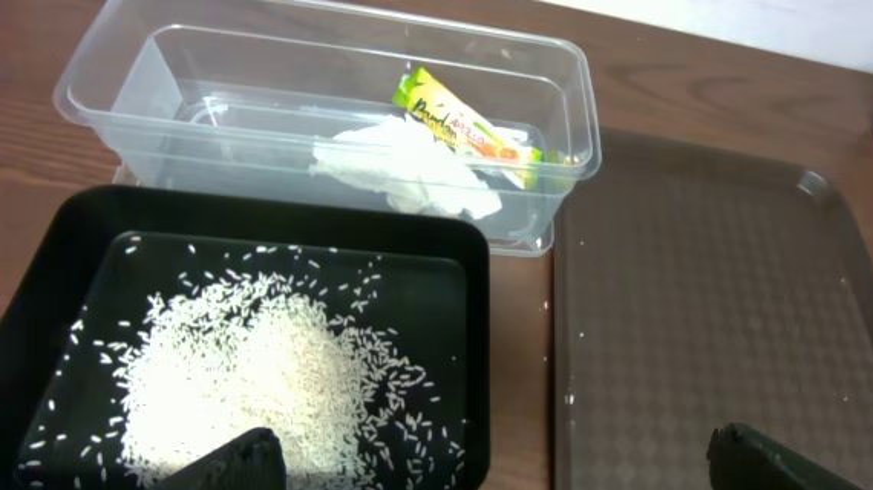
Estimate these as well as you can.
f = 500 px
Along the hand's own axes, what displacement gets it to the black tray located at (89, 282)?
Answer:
Shift 10.4 inches left, 2.9 inches down and 8.5 inches forward.
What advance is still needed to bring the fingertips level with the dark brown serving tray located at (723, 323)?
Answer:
Close to 10.8 inches.
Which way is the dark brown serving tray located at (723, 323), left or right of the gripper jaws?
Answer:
I'd say right.
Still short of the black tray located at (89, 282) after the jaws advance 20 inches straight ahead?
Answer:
No.
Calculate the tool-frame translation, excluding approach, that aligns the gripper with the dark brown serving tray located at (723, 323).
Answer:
Move 7.3 inches right and 5.5 inches down.
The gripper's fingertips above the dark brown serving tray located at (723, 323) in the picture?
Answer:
No.
